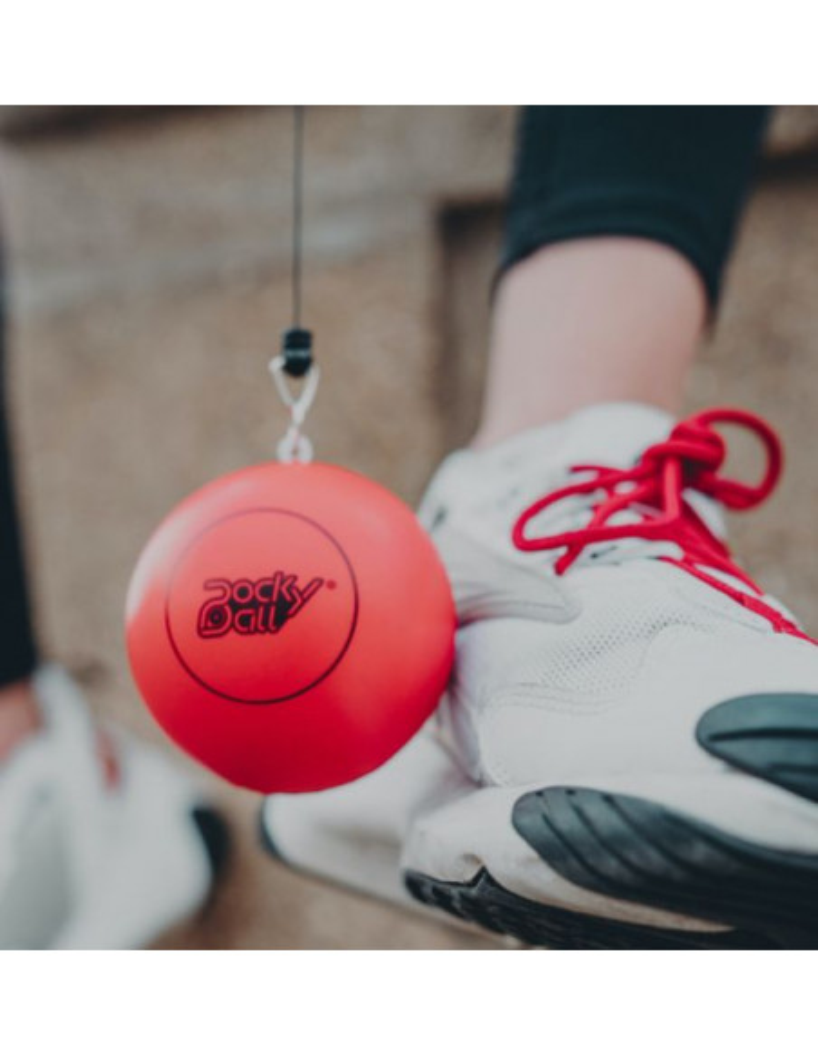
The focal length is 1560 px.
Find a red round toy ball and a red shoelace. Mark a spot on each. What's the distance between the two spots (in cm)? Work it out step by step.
Red round toy ball: pixel (290, 627), depth ≈ 30.6 cm
Red shoelace: pixel (668, 502), depth ≈ 34.5 cm
Offset across the image ≈ 8.5 cm
Depth offset = 34.5 - 30.6 = 3.9 cm
Straight-line distance = sqrt(offset across the image^2 + depth offset^2) = sqrt(8.5^2 + 3.9^2) = 9.4 cm
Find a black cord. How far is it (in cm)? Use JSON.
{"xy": [295, 332], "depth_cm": 33.8}
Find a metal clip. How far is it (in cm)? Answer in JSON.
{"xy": [295, 409], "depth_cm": 34.0}
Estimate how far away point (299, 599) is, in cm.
30.7
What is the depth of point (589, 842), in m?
0.286
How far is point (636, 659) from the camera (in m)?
0.317
